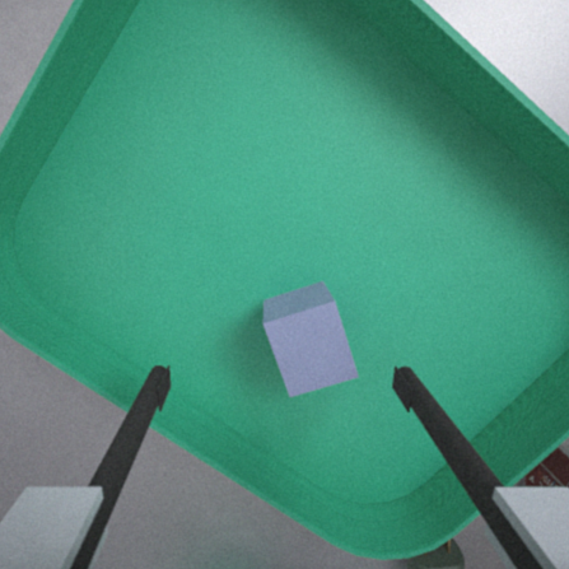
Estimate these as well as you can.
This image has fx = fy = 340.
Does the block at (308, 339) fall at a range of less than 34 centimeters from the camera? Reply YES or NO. YES
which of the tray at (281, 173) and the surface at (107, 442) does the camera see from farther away In terms of distance to the camera, between the tray at (281, 173) and the surface at (107, 442) the larger belongs to the surface at (107, 442).
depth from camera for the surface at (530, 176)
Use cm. Looking through the camera, the surface at (530, 176) is about 16.0 centimeters away.
